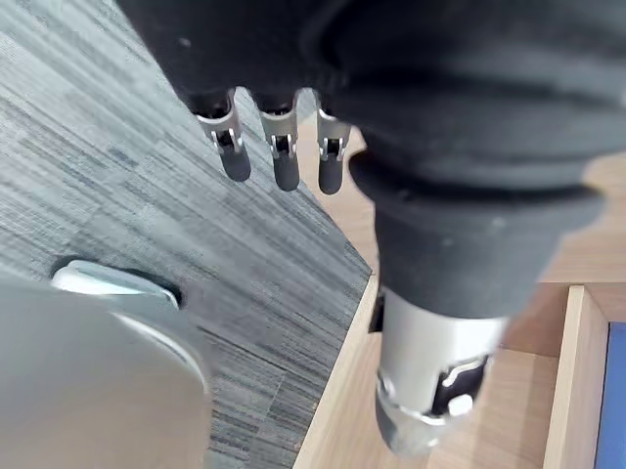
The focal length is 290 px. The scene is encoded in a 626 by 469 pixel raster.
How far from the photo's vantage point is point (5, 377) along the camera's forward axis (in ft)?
0.354

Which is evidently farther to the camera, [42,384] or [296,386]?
[296,386]

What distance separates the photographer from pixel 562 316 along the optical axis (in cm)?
52.4

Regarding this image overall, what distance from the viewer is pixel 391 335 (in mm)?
81

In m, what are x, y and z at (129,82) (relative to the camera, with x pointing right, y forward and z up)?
(-0.351, 0.543, 0.295)

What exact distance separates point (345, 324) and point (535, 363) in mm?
445

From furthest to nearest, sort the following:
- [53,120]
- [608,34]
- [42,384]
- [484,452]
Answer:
[484,452], [53,120], [42,384], [608,34]

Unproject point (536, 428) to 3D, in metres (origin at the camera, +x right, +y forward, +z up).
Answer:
(0.452, 0.622, -0.389)

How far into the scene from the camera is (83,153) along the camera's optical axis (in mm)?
492

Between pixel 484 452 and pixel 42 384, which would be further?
pixel 484 452

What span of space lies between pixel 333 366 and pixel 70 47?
81.9cm

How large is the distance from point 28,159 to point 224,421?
0.556 meters

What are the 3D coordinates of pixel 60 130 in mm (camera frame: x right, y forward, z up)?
(-422, 477, 183)

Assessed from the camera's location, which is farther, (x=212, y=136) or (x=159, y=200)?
(x=159, y=200)

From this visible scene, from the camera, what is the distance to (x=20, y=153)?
0.447 meters

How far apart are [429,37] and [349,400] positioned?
0.739 metres

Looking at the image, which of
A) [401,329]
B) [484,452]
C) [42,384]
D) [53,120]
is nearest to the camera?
[401,329]

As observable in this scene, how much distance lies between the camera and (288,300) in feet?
2.240

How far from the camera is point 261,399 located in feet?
2.047

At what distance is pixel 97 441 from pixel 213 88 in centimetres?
14.8

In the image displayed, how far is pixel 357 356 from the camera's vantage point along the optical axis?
2.291ft

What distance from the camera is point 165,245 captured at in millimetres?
548

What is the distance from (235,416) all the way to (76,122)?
23.69 inches
